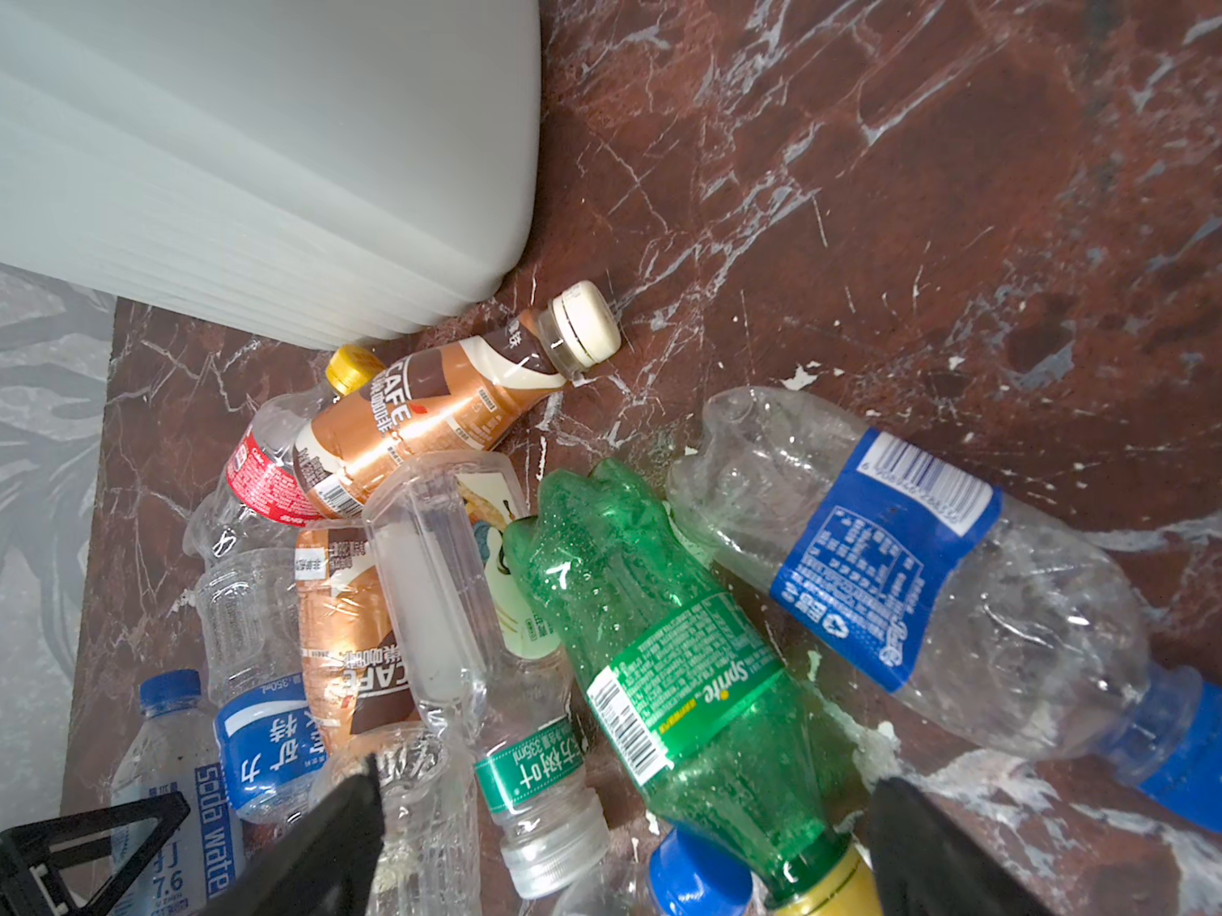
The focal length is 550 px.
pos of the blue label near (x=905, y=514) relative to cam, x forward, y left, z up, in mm (152, -80, -6)
